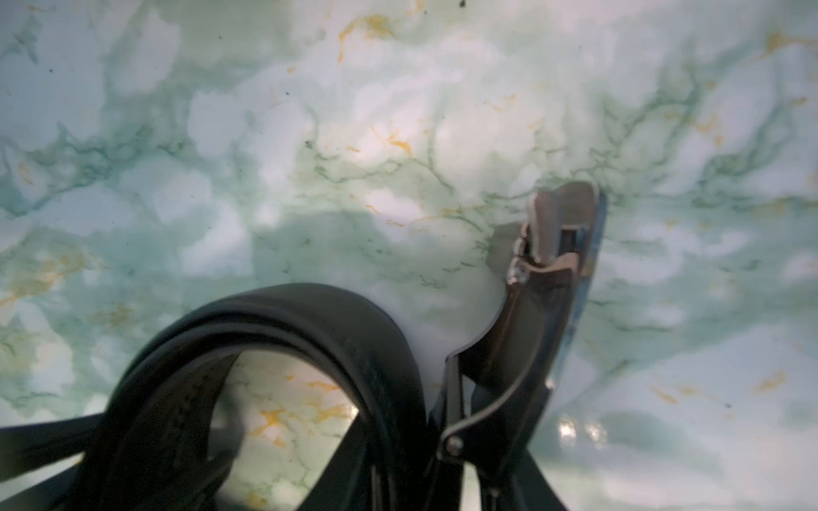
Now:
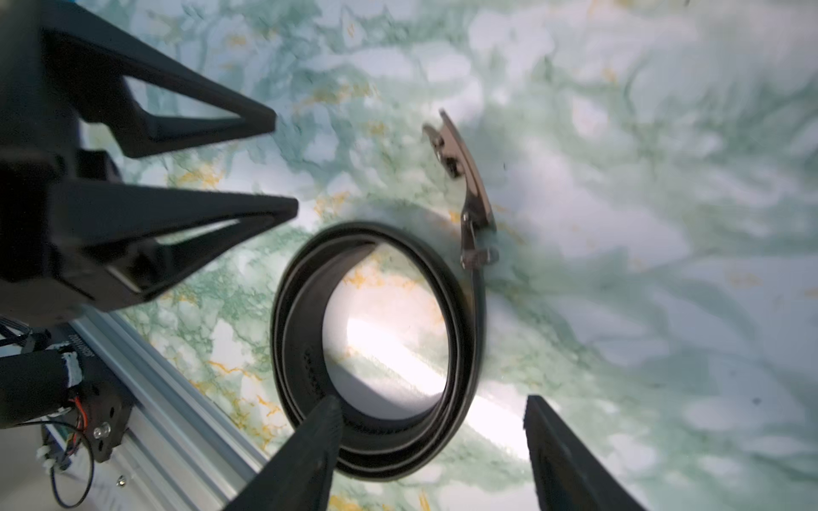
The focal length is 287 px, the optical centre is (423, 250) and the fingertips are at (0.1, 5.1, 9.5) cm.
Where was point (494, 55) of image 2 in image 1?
[236, 158]
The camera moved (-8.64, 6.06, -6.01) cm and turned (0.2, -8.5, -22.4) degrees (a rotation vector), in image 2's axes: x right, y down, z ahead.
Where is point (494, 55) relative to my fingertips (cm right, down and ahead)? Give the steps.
In image 1: (236, 158)
Lens distortion: small
Corrected for the turn = (236, 158) rotated by (-0.2, 8.5, 22.4) degrees = (335, 113)
Parallax in x = 335 − 494 = -159 px
Pixels from centre = 335 − 423 = -88 px
Depth = (focal length × move right − pixels from centre × move ahead) / parallax = (287 × (-8.64) − (-88) × (-6.01)) / (-159) = (-2479.68 − 528.88) / (-159) = -3008.56 / (-159) = 18.9 cm
Right of the camera ≈ 4.7 cm
Down from the camera ≈ -12.0 cm
From the fingertips = (right, down, depth) − fingertips = (4.7, -12.0, 18.9) − (0.1, 5.1, 9.5) = (4.6, -17.1, 9.4) cm
Would the fingertips close on that exact spot? no
